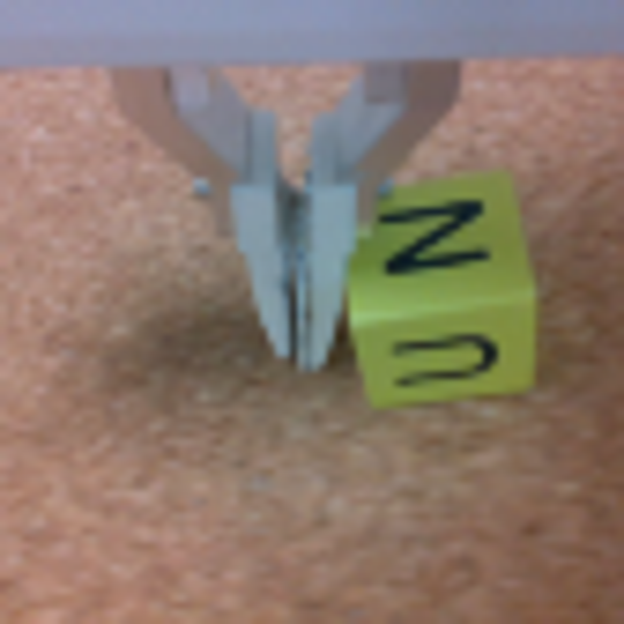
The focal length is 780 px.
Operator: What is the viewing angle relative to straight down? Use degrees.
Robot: 37°.
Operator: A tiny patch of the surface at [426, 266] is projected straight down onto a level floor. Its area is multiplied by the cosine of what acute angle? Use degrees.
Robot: 5°.
